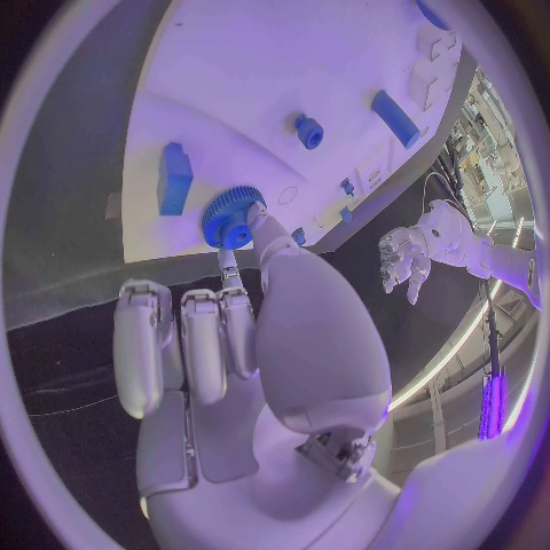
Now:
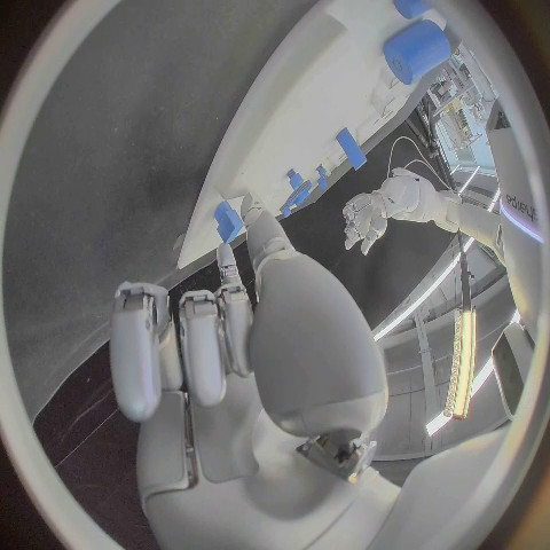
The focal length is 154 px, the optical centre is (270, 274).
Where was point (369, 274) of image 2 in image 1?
[387, 338]
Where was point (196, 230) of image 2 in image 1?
[142, 181]
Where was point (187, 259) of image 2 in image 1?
[143, 245]
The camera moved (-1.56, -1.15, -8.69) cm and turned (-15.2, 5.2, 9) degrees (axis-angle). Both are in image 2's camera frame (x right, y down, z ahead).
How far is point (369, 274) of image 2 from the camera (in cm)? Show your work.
In image 1: (387, 338)
Lens distortion: too large to triangulate
Depth ≈ 110.4 cm
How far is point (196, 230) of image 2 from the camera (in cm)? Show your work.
In image 1: (142, 181)
Lens distortion: too large to triangulate
Depth ≈ 13.1 cm
